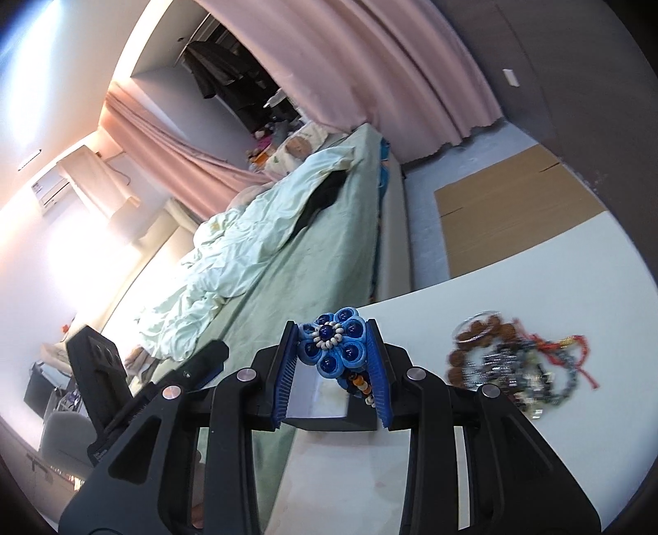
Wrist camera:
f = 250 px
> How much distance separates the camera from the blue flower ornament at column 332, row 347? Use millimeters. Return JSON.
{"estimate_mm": 109}
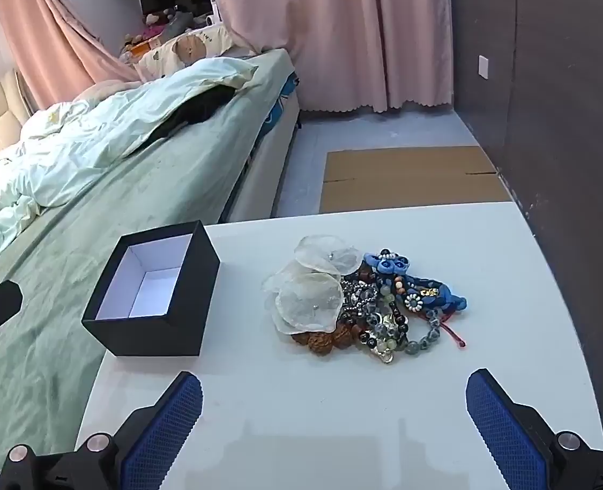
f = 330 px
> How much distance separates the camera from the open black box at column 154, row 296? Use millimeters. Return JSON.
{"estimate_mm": 338}
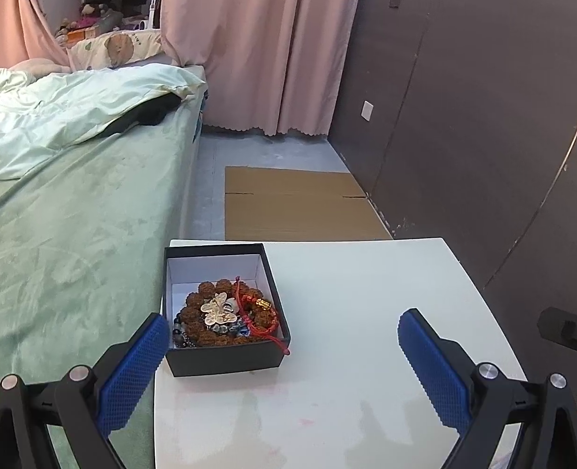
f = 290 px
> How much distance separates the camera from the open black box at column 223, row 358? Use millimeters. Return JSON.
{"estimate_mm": 226}
